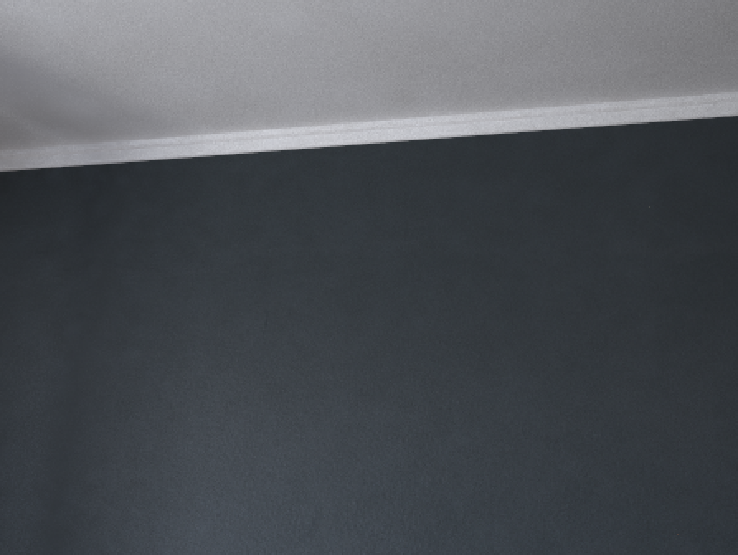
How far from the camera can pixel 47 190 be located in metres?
3.88

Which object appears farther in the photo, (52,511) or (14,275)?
(14,275)

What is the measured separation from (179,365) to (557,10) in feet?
4.00

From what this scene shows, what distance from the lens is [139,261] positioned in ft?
12.3

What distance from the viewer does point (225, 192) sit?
379 cm

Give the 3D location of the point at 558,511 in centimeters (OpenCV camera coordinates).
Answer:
(42, 52, 328)

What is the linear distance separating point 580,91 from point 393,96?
451mm

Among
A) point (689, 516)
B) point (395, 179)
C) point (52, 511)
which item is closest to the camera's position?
point (689, 516)

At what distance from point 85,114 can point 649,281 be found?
1.48 meters

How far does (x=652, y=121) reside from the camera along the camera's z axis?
12.1 feet

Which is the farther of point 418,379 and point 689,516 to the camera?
point 418,379

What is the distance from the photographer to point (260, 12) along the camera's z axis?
3380 mm

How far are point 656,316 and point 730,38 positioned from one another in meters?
0.65

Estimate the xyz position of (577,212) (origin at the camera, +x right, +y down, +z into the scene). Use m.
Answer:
(0.50, -0.15, 3.61)

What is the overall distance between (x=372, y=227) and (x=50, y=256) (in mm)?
850

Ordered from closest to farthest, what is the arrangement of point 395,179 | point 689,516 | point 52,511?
point 689,516 < point 52,511 < point 395,179

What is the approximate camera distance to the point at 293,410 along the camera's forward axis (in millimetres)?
3487

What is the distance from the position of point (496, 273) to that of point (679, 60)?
25.5 inches

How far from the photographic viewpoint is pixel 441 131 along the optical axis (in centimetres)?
376

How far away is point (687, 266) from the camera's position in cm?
350

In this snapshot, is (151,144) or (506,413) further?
(151,144)

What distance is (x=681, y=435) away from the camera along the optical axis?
3.32 metres

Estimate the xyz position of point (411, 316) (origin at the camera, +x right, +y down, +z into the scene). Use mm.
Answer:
(101, 94, 3550)
